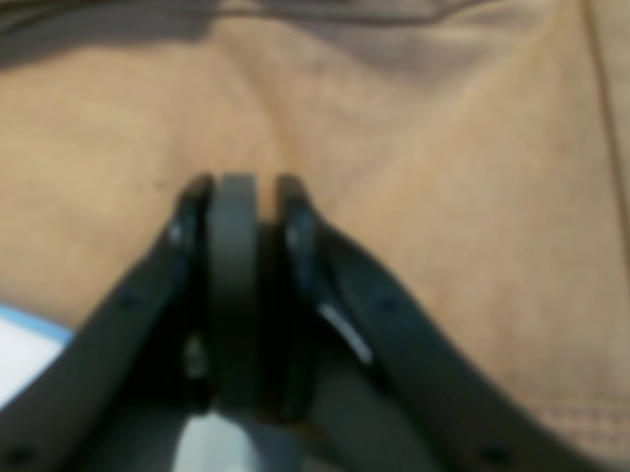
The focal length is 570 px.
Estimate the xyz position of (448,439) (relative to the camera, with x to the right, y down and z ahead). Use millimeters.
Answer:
(14, 21, 60)

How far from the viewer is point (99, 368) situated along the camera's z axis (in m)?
0.068

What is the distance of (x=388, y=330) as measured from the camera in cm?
7.8

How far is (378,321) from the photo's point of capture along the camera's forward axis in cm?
7.9

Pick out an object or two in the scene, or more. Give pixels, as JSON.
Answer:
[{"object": "cloth", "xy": [475, 200]}]

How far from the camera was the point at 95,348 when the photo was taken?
71 mm

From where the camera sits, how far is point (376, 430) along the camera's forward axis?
0.242 feet

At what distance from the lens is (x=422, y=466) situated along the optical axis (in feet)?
0.202

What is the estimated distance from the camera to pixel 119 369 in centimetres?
6.8

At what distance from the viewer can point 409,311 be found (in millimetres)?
81
